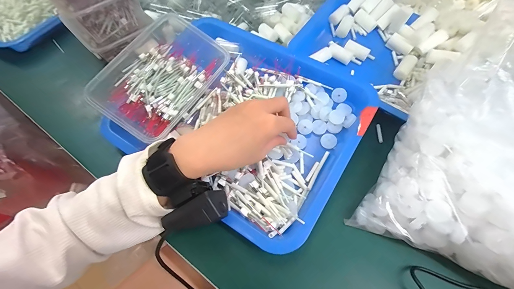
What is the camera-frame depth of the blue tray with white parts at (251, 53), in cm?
32.1
